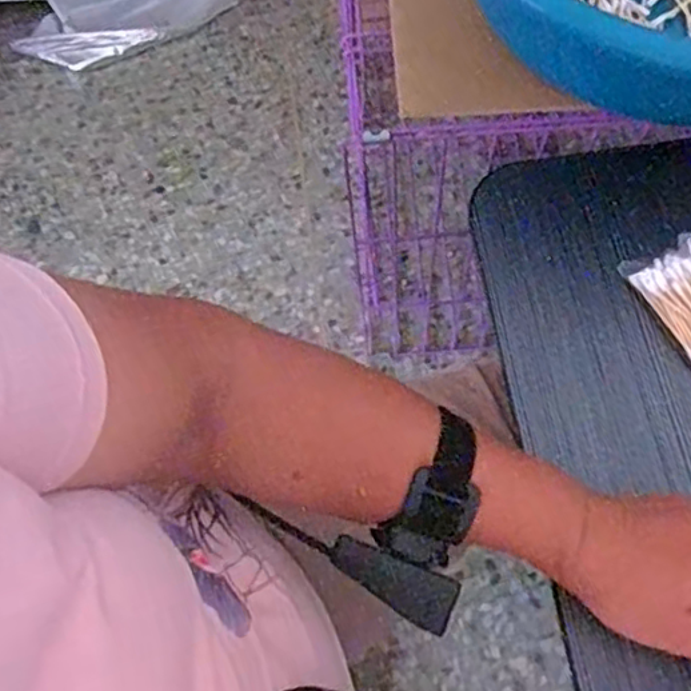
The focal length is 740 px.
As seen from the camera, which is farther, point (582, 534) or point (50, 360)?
point (582, 534)

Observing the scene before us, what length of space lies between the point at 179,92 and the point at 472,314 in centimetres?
57.4

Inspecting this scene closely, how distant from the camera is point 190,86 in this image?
113.8 cm

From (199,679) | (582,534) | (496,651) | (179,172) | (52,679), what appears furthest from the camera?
(179,172)

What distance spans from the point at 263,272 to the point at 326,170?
18.2 centimetres

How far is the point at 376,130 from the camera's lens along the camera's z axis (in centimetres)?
109.8

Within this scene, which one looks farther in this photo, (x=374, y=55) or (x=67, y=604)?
(x=374, y=55)

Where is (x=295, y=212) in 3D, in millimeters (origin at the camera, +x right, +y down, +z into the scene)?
(-73, -195, 1074)

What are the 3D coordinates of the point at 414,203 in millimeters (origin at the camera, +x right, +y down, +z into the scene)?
(101, -209, 1069)

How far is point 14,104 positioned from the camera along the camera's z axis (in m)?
1.167

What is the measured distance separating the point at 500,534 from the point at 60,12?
3.623ft

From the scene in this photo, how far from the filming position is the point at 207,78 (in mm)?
1145

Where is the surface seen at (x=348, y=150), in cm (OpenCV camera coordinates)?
(0.5, -29.4, 109.1)

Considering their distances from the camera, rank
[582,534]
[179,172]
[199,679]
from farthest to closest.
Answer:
1. [179,172]
2. [582,534]
3. [199,679]

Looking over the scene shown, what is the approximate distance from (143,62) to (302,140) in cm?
29.1

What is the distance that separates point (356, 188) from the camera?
42.34 inches

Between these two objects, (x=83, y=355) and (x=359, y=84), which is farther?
(x=359, y=84)

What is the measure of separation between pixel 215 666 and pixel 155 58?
104.6 cm

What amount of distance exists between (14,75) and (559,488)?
3.724ft

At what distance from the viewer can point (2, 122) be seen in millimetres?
1152

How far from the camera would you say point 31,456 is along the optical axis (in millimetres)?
245

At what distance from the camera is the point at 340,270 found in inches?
41.04

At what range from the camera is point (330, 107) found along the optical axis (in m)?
1.118
